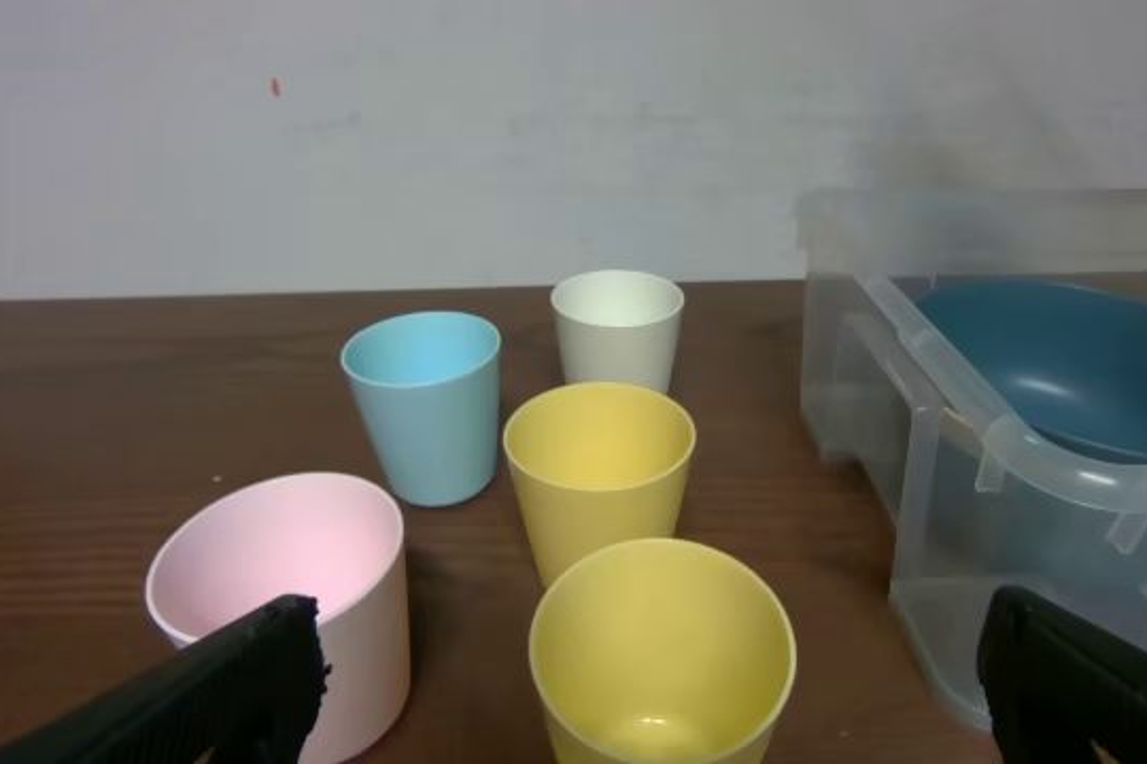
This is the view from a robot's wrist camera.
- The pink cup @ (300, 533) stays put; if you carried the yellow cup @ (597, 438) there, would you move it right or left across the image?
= left
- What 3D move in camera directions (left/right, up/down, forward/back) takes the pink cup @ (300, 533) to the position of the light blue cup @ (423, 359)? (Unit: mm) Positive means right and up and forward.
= (14, 69, 106)
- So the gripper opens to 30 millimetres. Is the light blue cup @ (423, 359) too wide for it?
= Yes.
